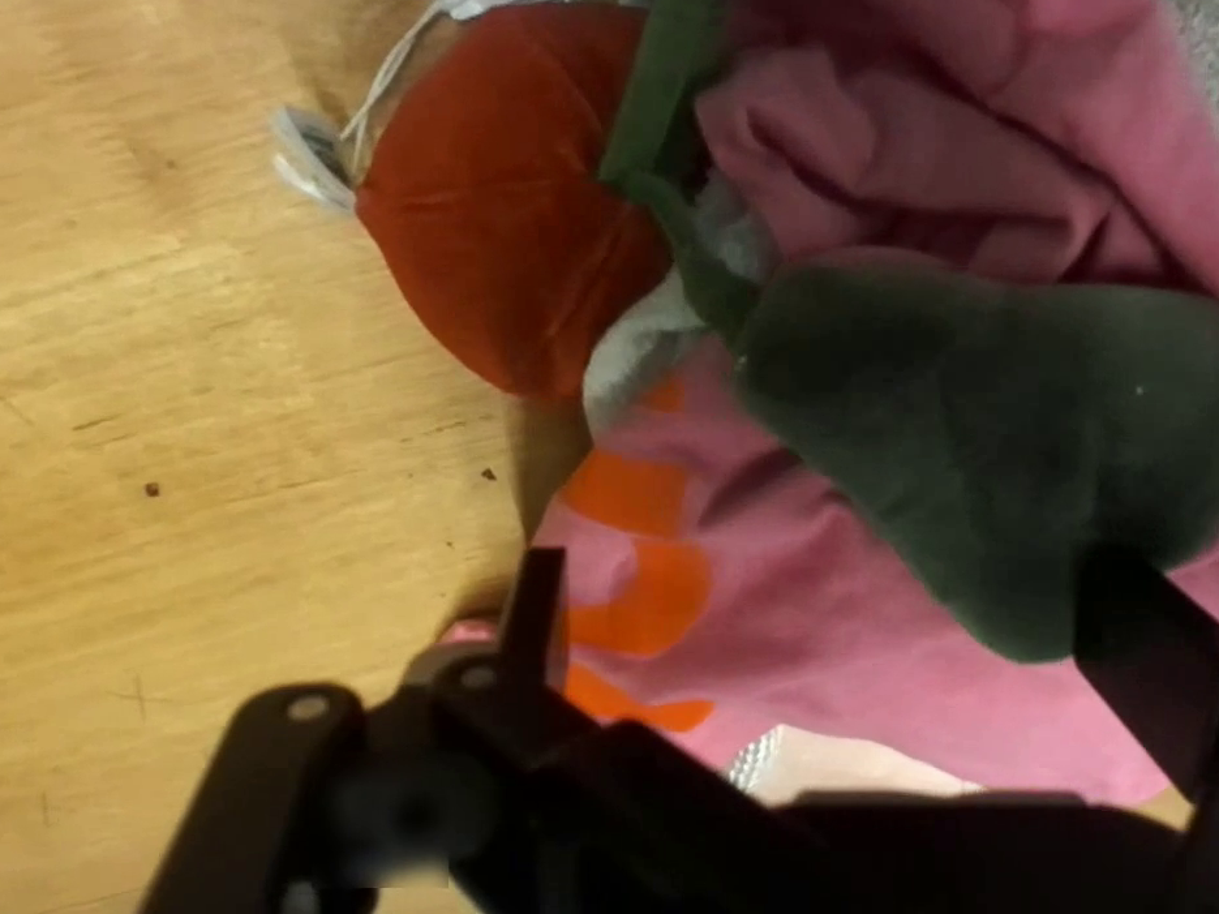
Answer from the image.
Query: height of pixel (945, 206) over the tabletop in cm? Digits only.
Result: 8.7
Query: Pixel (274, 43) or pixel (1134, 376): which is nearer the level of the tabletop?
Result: pixel (274, 43)
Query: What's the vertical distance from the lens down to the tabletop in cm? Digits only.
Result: 23.3
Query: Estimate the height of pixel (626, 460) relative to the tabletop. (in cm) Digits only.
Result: 8.0
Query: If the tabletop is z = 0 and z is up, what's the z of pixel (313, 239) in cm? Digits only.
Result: 0.0
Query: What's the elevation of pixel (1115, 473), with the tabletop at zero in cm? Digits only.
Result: 12.1
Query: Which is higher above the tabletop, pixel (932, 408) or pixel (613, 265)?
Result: pixel (932, 408)
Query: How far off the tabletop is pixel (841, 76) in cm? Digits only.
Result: 6.8
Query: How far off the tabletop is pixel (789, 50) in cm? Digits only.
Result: 6.6
